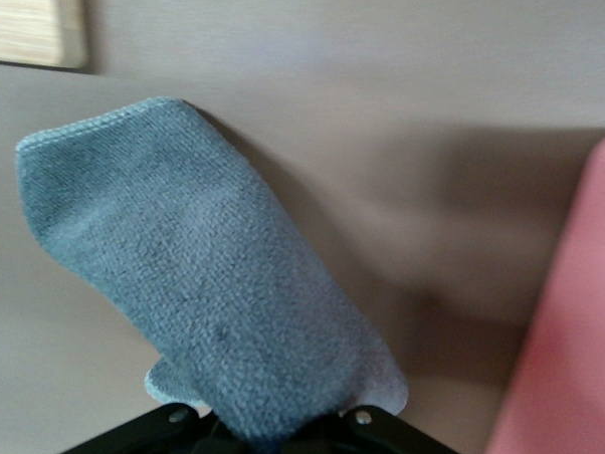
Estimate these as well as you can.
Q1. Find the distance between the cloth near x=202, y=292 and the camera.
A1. It's 11.8 centimetres away.

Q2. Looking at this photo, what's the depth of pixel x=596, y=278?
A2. Its depth is about 14.2 centimetres.

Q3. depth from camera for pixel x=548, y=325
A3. 16.7 centimetres.

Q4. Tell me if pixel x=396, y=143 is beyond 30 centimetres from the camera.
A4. no

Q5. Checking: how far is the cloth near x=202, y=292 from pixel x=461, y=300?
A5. Close to 12.4 centimetres.

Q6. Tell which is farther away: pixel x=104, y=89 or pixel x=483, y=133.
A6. That would be pixel x=104, y=89.

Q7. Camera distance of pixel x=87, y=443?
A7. 9.9 centimetres or so.

